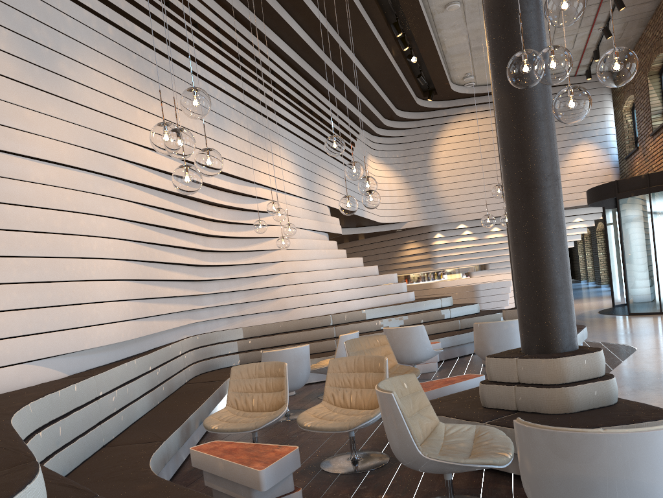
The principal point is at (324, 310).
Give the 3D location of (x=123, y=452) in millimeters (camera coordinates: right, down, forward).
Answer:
(-1394, 980, 3961)

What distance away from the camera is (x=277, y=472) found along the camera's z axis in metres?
3.32

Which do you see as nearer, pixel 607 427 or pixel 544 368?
pixel 607 427

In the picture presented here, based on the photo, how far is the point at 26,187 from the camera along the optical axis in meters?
4.04

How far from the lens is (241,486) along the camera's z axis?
3.43 meters

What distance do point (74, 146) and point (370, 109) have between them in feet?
33.4

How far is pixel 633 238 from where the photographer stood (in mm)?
11495

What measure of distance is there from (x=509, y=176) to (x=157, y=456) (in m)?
3.09

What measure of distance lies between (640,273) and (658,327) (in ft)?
7.50

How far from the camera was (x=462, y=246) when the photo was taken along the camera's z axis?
16.5 m

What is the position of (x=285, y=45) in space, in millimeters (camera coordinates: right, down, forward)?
(-642, -4365, 9390)

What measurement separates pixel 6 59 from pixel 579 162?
584 inches

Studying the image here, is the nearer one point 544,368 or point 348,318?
point 544,368

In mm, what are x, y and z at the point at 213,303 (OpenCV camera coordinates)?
(-1528, -97, 7868)

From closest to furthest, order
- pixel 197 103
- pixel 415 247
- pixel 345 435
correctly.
1. pixel 197 103
2. pixel 345 435
3. pixel 415 247

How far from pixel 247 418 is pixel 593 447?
321 centimetres

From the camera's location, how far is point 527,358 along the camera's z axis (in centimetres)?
379

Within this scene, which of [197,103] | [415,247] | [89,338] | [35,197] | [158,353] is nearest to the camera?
[197,103]

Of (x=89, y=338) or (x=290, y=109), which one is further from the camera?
(x=290, y=109)

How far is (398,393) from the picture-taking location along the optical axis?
3.37 meters

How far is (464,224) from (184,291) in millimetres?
11100

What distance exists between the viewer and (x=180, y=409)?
5.32 metres

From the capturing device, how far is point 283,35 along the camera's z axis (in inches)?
359
